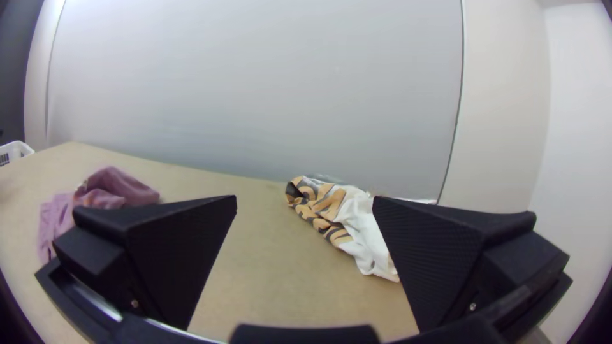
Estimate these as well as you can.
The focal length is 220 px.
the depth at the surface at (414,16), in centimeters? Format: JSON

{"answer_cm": 54.0}

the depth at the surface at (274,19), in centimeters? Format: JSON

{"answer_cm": 52.4}

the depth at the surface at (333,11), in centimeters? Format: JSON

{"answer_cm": 52.7}

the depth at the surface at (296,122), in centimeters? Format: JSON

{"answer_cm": 59.0}

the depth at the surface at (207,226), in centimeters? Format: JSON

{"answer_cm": 7.3}

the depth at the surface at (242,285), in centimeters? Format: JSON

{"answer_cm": 21.2}

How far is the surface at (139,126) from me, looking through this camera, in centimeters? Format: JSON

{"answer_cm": 55.1}

